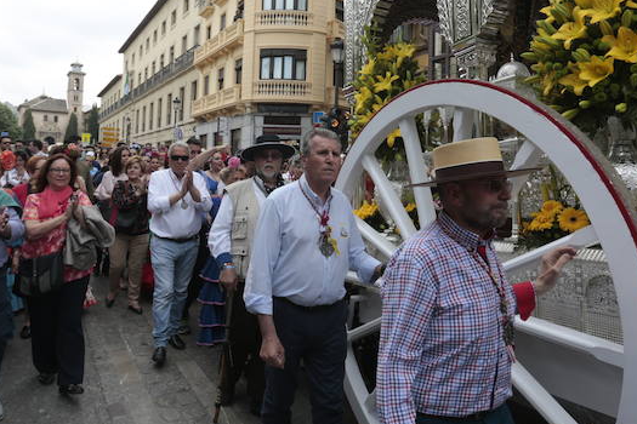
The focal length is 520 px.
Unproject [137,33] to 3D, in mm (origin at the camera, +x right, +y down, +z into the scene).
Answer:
(-15727, -15540, 42628)

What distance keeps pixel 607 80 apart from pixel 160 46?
37691mm

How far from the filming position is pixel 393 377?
5.28 ft

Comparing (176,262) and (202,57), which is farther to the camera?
(202,57)

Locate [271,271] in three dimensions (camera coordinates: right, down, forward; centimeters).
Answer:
(-24, 29, 258)

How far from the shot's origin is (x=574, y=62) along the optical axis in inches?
97.5

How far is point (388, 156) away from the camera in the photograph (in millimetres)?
4050

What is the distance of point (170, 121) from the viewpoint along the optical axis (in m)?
32.3

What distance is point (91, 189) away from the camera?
6.69 meters

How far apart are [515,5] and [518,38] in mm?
328

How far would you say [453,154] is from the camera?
1659 millimetres

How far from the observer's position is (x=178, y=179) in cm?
473

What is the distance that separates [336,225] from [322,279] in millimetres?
285

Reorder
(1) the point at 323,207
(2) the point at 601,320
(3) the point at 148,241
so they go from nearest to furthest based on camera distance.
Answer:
1. (2) the point at 601,320
2. (1) the point at 323,207
3. (3) the point at 148,241

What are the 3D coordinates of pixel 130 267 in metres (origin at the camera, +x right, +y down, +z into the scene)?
(-2.21, 0.63, 6.04)

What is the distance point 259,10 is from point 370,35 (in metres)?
19.5

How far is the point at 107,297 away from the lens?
20.8ft

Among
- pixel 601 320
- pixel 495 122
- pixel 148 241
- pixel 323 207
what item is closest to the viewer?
pixel 601 320

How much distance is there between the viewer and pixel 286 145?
4017 millimetres

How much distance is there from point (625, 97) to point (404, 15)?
338 cm

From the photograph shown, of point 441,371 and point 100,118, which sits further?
point 100,118

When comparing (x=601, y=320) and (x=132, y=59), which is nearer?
(x=601, y=320)

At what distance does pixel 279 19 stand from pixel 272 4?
94cm
